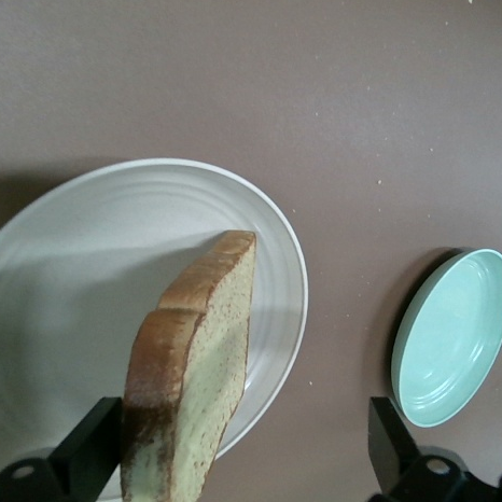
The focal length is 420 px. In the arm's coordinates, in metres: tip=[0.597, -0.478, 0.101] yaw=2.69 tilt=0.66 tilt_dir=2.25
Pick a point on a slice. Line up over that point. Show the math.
Slice: pixel (190, 382)
Spot straight below the gripper: (218, 375)
Error right in the picture ≈ -0.023 m
Error up in the picture ≈ 0.023 m
Picture right, in the arm's axes = (cos(yaw), sin(yaw)) = (cos(2.69), sin(2.69)) = (-0.900, 0.436)
Picture up, in the arm's axes = (-sin(yaw), cos(yaw)) = (-0.436, -0.900)
Move = error right * picture right + error up * picture up = -0.023 * (-0.900, 0.436) + 0.023 * (-0.436, -0.900) = (0.011, -0.031) m
Target = tip + move = (0.597, -0.478) + (0.011, -0.031) = (0.608, -0.509) m
Length of the move = sqrt(0.011^2 + (-0.031)^2) = 0.033 m
Lined up before the move (within 0.02 m)? 0.033 >= 0.02, so no
